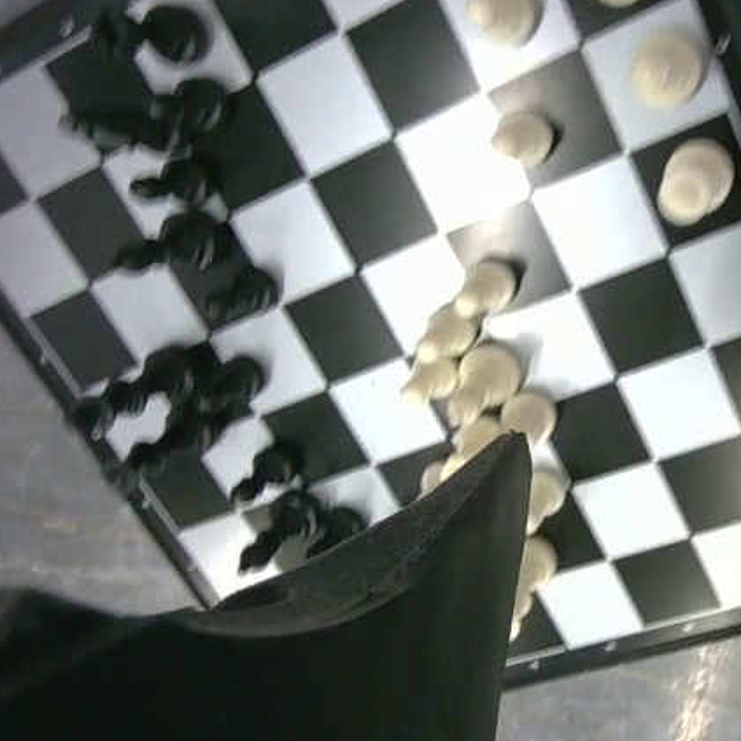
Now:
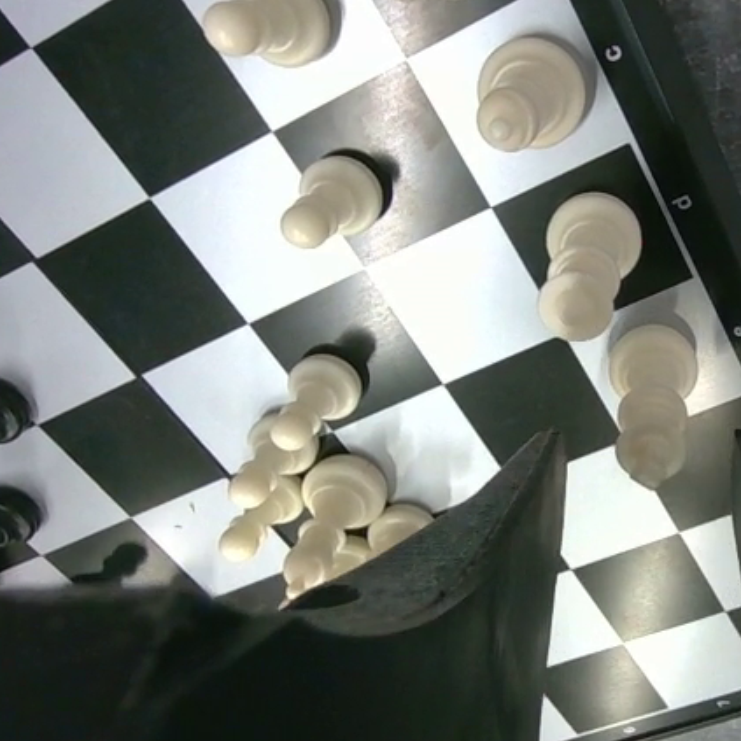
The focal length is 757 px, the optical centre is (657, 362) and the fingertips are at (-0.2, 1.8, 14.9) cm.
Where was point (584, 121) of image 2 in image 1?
[697, 93]
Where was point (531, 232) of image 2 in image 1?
[652, 172]
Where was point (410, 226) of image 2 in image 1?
[568, 164]
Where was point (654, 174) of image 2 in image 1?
out of view
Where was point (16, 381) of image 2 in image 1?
[273, 272]
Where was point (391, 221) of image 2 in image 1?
[555, 161]
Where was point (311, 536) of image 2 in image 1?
[458, 412]
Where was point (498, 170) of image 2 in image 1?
[634, 124]
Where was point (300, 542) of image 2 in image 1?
[449, 415]
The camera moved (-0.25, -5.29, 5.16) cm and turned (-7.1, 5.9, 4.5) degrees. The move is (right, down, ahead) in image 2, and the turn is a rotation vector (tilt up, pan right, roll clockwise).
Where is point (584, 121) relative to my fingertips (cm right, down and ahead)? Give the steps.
Same point in image 1: (697, 93)
Lens distortion: small
With the camera's turn undone = (697, 93) rotated by (7.1, -5.9, -4.5) degrees = (593, -18)
Parallax in y = -18 - 121 = -139 px
Pixels from centre = -18 - 362 = -380 px
Depth = (focal length × move down - pixels from centre × move ahead) / parallax = (757 × (-5.29) - (-380) × 5.16) / (-139) = (-4004.53 - (-1960.8)) / (-139) = -2043.73 / (-139) = 14.7 cm
Right of the camera = (x - centre x) × depth / focal length = (584 - 657) × 14.7 / 757 = -1.4 cm
Down from the camera = (y - centre y) × depth / focal length = (121 - 362) × 14.7 / 757 = -4.7 cm
Offset = (right, down, depth) - fingertips = (-1.4, -4.7, 14.7) - (-0.2, 1.8, 14.9) = (-1.2, -6.5, -0.2) cm
Between the fingers? no
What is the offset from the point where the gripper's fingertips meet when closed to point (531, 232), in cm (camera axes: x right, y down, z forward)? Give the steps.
Same point in image 1: (652, 172)
Lens distortion: small
With the camera's turn undone = (652, 172) rotated by (7.1, -5.9, -4.5) degrees = (552, 71)
Parallax in y = 71 - 232 = -161 px
Pixels from centre = 71 - 362 = -291 px
Depth = (focal length × move down - pixels from centre × move ahead) / parallax = (757 × (-5.29) - (-291) × 5.16) / (-161) = (-4004.53 - (-1501.56)) / (-161) = -2502.97 / (-161) = 15.5 cm
Right of the camera = (x - centre x) × depth / focal length = (531 - 657) × 15.5 / 757 = -2.6 cm
Down from the camera = (y - centre y) × depth / focal length = (232 - 362) × 15.5 / 757 = -2.7 cm
Offset = (right, down, depth) - fingertips = (-2.6, -2.7, 15.5) - (-0.2, 1.8, 14.9) = (-2.4, -4.5, 0.6) cm
Between the fingers? no
